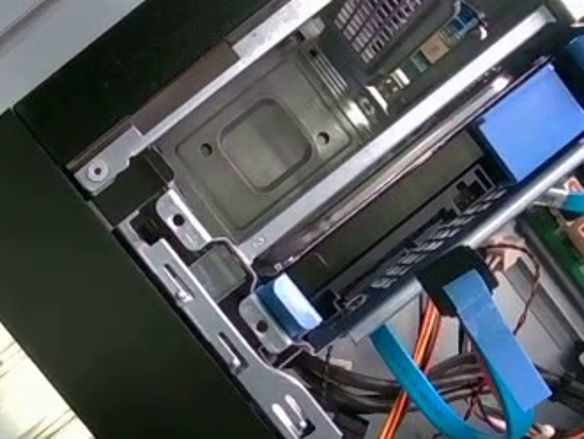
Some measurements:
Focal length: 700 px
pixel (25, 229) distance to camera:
16.5 centimetres
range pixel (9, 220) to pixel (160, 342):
4.7 centimetres
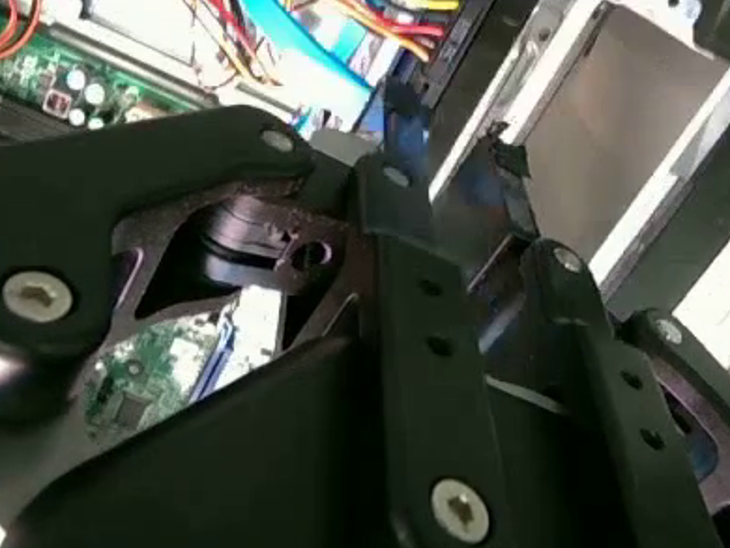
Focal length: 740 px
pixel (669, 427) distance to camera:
9.0 centimetres
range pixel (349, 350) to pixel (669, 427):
4.0 centimetres
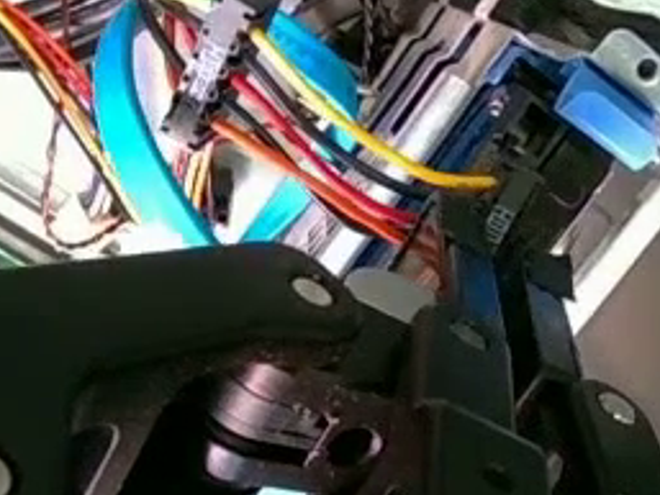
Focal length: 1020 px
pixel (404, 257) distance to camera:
17.0 centimetres
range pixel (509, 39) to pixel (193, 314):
9.7 centimetres
